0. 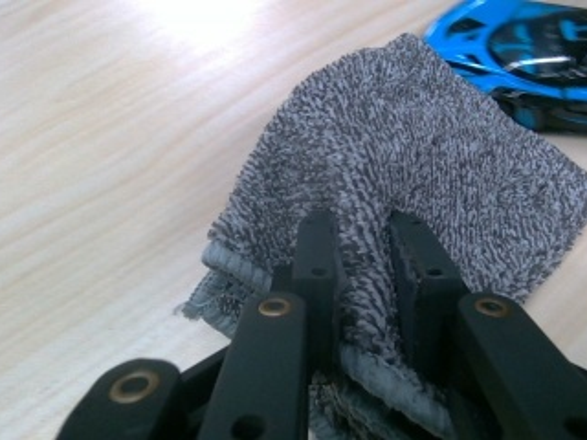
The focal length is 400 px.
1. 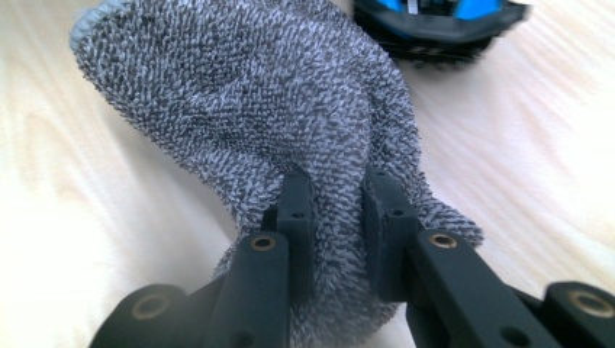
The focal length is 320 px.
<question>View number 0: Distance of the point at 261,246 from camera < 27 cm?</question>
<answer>Yes.</answer>
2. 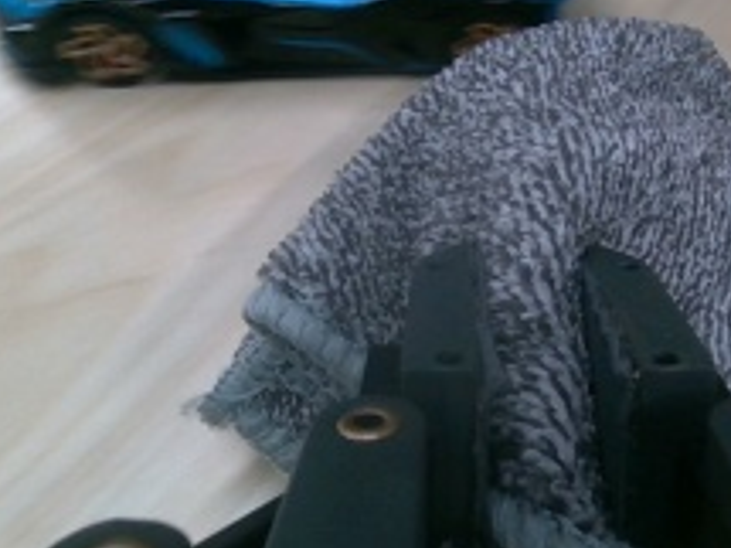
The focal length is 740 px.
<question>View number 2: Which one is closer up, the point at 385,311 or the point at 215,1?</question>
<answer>The closer one is the point at 385,311.</answer>
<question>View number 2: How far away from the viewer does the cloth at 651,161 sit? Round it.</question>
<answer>That's 10 cm.</answer>
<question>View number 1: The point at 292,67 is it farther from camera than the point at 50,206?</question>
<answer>No.</answer>
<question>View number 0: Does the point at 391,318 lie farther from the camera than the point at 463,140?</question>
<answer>No.</answer>
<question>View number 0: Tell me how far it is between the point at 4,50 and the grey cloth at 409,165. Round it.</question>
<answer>That's roughly 23 cm.</answer>
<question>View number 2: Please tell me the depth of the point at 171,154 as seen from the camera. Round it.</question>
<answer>Roughly 18 cm from the viewpoint.</answer>
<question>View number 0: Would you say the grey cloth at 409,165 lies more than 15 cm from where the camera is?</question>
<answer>No.</answer>
